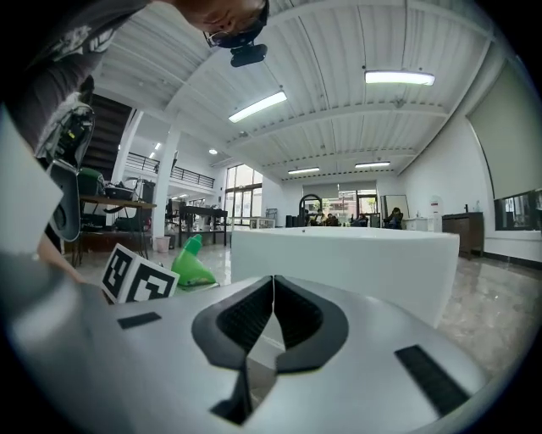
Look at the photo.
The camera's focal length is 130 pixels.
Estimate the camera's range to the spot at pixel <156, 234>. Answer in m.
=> Looks like 1.981 m.
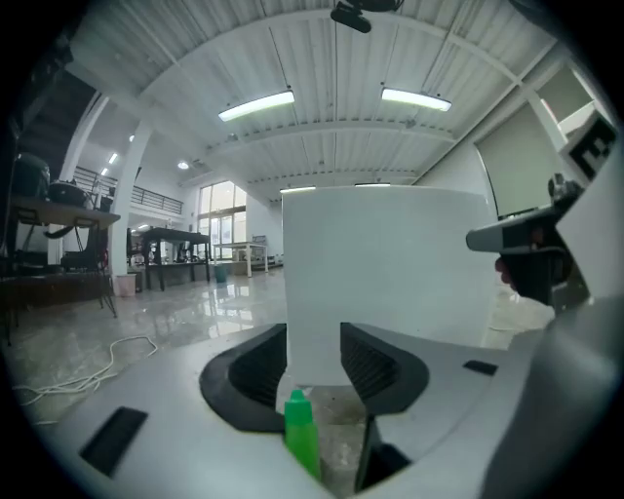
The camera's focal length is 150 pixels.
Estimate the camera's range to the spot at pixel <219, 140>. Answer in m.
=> Looks like 2.495 m.
